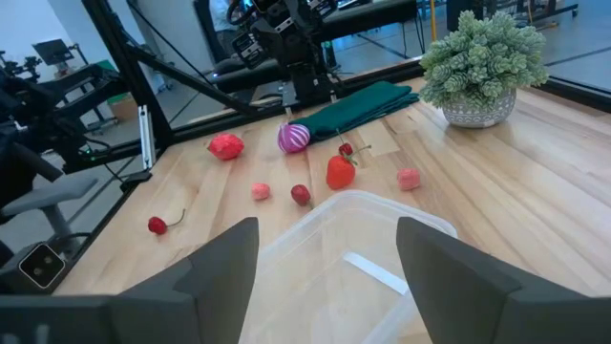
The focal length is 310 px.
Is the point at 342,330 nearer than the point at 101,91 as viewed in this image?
Yes

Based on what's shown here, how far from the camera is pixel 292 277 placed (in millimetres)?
299

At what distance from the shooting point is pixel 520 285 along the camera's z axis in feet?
0.200

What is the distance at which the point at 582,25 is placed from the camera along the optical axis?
3.224m

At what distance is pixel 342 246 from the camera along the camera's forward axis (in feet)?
1.044

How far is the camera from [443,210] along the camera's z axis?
0.324 m

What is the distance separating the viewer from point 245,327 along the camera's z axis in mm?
265

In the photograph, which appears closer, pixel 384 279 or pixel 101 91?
pixel 384 279

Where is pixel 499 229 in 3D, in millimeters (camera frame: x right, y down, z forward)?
(180, 51, 283)

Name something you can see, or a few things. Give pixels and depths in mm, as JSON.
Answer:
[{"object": "tupperware", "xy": [353, 258], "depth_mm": 300}]

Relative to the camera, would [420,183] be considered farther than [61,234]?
No

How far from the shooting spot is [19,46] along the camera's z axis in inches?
133.43

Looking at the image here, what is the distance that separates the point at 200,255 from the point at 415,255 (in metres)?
0.061

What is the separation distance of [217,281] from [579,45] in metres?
3.897

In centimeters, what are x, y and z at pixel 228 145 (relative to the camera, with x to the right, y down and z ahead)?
(-13.6, -5.2, 56.8)

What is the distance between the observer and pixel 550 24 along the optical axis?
356.6 cm

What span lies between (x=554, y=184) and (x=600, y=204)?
41 millimetres

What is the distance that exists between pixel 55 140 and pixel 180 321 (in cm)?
88.3
